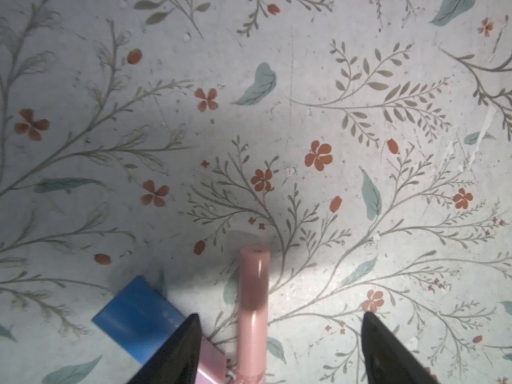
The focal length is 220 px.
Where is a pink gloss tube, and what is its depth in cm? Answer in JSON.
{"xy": [254, 255], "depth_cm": 12.2}
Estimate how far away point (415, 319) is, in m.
0.151
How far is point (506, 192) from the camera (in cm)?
15.2
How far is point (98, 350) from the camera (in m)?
0.121
